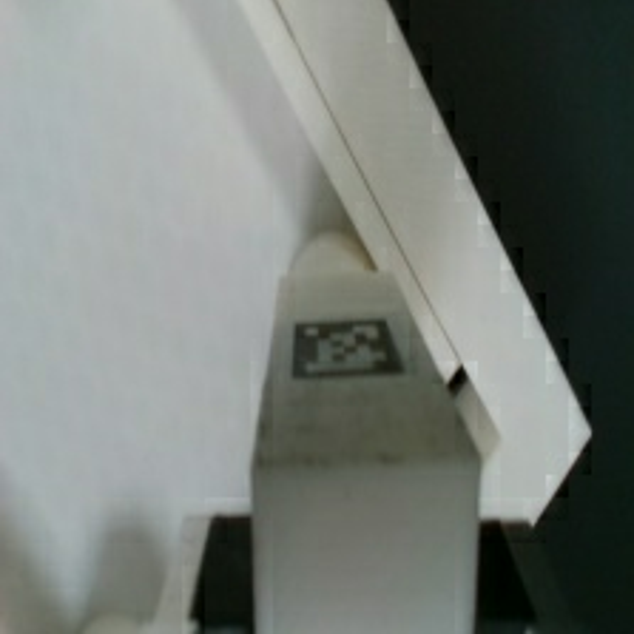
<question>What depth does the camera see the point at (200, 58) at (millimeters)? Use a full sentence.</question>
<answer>The camera sees the point at (200, 58) at a depth of 138 millimetres.</answer>
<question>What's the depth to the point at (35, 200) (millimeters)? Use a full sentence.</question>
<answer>The image puts the point at (35, 200) at a depth of 144 millimetres.</answer>
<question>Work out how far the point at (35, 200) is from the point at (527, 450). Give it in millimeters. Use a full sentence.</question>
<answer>The estimated distance from the point at (527, 450) to the point at (35, 200) is 157 millimetres.</answer>
